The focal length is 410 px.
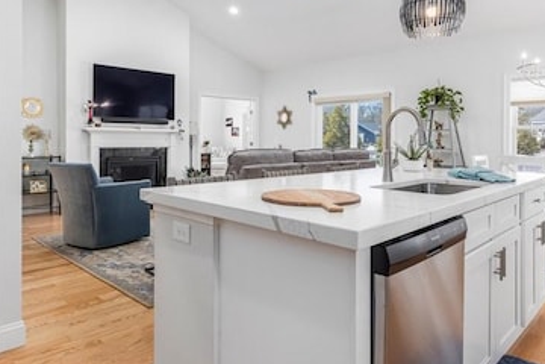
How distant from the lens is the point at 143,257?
13.0 feet

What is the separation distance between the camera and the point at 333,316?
1212 mm

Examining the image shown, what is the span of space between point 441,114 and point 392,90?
40.4 inches

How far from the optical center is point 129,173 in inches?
270

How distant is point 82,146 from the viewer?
642 centimetres

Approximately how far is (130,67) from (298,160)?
144 inches

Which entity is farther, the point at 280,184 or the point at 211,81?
the point at 211,81

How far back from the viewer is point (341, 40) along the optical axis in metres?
6.93

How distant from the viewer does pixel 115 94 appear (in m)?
6.57

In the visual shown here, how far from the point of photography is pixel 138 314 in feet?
9.17

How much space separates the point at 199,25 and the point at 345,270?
24.4 feet

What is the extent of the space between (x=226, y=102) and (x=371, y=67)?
4.31m

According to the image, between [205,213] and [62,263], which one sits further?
[62,263]

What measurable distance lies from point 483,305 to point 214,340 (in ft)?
3.81

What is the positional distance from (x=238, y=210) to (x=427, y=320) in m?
0.70

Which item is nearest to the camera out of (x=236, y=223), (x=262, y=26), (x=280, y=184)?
(x=236, y=223)

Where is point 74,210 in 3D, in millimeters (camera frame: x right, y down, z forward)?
(-1956, 258, 4243)

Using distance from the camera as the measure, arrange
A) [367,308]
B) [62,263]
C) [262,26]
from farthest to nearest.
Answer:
[262,26] → [62,263] → [367,308]

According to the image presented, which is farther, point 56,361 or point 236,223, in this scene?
point 56,361

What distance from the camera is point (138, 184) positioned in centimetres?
440

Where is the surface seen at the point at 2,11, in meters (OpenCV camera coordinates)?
(-1.42, -0.90, 2.16)

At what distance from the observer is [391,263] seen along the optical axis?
45.9 inches

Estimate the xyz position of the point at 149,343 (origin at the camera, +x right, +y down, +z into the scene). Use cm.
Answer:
(-68, 88, 242)
